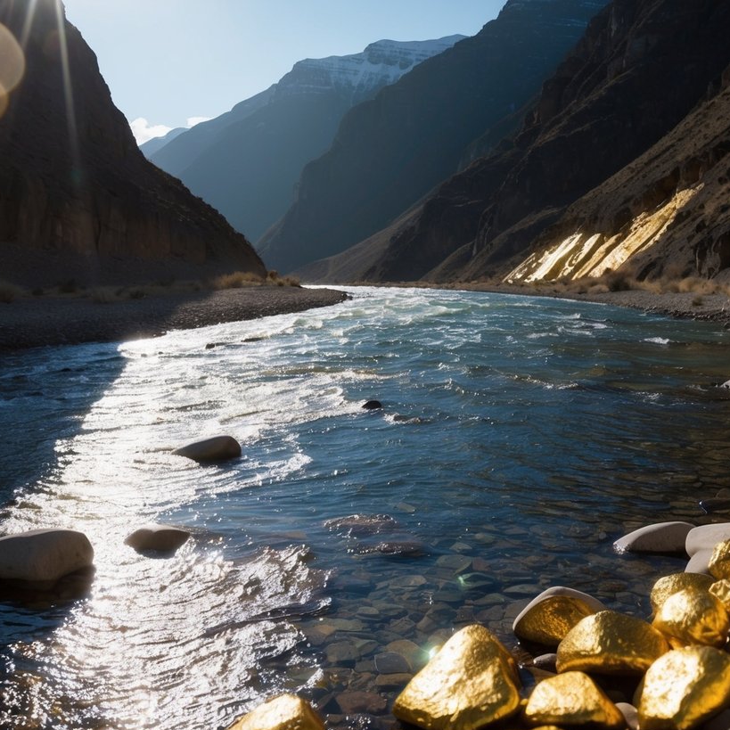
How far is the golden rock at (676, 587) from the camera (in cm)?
332.2
